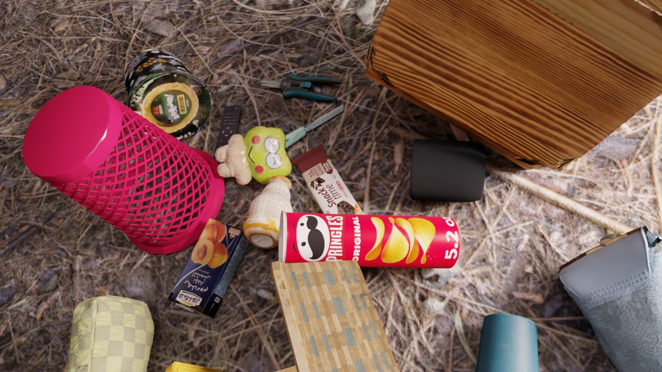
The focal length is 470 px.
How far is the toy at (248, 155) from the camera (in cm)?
73.7
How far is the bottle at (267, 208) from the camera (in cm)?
69.4
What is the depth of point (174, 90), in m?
0.75
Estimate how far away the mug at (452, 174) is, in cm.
66.7
